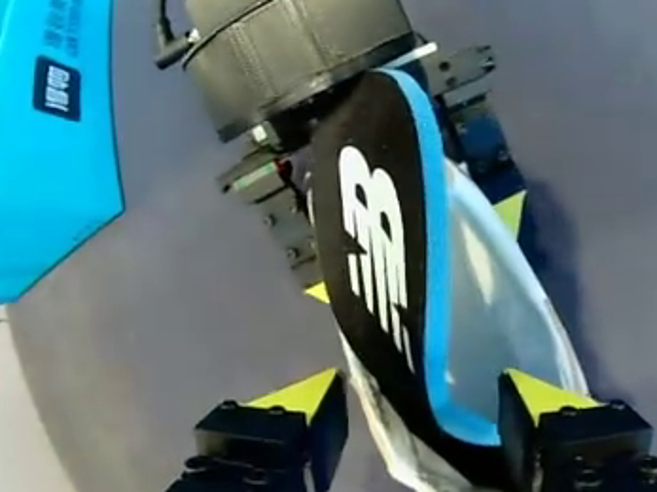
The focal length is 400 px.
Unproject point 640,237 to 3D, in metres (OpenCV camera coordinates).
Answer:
(0.187, -0.003, 0.189)

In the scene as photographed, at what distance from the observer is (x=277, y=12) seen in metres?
0.10

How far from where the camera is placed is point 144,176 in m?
0.31

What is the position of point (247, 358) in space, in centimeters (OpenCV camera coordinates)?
(-6.1, 8.0, 27.9)

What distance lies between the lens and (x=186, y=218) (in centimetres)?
29.6

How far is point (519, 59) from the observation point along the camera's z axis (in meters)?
0.21

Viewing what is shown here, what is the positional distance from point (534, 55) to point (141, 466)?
493 millimetres

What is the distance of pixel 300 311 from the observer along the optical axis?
26.4 centimetres

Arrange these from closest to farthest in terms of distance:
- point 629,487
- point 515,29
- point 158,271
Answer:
point 629,487 < point 515,29 < point 158,271

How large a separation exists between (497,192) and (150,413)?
33.7 cm

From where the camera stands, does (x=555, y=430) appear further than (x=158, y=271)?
No

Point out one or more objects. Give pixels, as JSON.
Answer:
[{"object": "dark insole", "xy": [381, 252]}]

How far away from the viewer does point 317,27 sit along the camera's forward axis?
0.342 ft

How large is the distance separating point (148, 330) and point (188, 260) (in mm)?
78

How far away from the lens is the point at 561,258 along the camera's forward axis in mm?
208

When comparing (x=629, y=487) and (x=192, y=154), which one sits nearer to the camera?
(x=629, y=487)

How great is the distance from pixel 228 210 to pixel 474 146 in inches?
7.16

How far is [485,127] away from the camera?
16.0 cm
